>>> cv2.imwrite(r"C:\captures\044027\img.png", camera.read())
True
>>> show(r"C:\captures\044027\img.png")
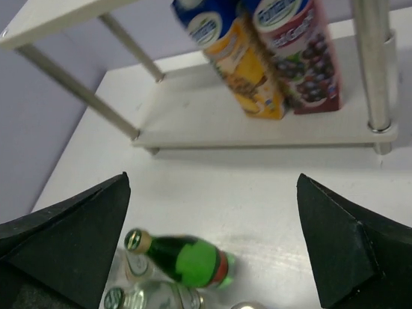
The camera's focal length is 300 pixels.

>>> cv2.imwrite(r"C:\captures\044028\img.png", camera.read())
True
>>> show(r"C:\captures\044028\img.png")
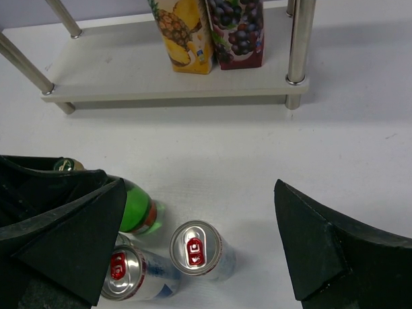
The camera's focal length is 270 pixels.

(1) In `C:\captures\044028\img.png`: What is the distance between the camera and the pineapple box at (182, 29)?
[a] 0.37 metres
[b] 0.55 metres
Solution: a
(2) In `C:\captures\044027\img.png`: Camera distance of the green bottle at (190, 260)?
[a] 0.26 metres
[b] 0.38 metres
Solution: b
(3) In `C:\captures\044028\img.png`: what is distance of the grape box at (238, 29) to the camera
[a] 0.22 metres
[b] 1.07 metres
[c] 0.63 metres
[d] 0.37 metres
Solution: d
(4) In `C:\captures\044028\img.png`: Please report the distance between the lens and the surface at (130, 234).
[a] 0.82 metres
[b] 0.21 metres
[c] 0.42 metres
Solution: c
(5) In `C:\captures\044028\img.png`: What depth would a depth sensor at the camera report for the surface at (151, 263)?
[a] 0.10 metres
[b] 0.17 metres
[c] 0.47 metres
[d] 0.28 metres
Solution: d
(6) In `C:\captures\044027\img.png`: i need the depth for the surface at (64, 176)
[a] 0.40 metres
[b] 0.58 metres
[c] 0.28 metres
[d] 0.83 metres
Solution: d
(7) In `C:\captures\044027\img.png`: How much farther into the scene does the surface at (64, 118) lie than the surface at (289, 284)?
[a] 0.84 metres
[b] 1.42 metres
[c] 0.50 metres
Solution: c
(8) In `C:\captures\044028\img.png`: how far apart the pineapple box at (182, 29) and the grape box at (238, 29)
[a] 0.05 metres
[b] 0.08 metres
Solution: b
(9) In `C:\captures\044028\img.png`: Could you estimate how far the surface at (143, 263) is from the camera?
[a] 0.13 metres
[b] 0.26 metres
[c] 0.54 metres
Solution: b
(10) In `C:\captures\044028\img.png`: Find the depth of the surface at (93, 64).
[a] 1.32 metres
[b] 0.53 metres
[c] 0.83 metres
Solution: b
